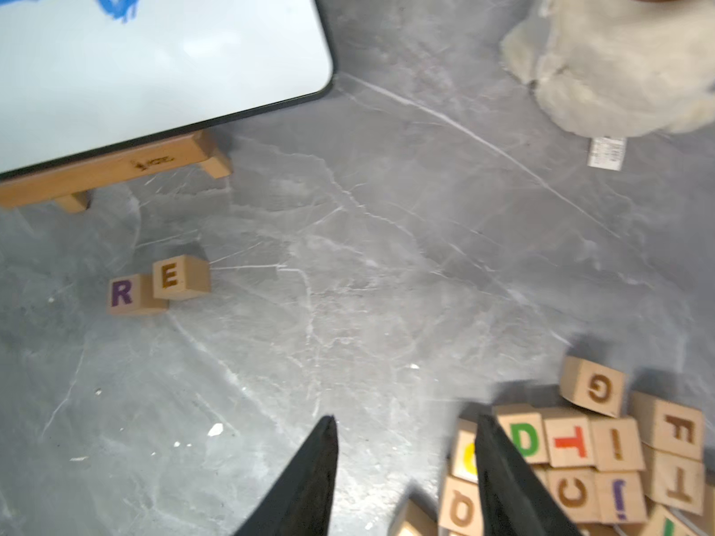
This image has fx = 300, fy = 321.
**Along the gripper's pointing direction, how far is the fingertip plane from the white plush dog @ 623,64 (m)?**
Approx. 0.159 meters

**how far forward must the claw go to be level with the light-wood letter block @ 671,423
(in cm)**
Approx. 7.5 centimeters

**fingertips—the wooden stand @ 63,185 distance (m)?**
Approx. 0.341 meters

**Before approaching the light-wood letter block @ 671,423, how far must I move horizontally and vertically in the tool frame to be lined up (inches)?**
Right: 7.3 inches, down: 3.7 inches

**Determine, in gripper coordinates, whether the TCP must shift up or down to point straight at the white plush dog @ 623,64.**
Up

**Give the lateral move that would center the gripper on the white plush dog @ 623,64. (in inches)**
Right: 5.6 inches

